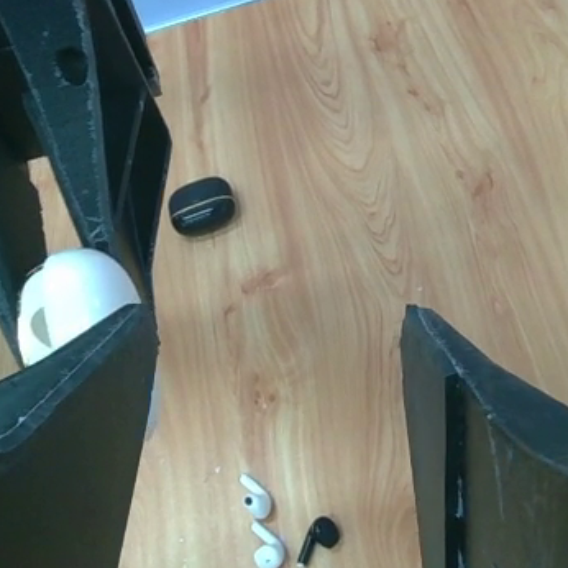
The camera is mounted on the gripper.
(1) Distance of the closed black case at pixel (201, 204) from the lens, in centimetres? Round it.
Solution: Looks like 56 cm.
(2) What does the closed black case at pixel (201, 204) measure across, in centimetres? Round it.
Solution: It measures about 5 cm.
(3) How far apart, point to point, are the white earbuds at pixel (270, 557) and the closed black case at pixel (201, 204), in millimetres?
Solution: Best guess: 264 mm.
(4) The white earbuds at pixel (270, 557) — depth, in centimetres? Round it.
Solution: I'd estimate 42 cm.
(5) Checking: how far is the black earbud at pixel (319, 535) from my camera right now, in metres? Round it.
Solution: Somewhere near 0.42 m.
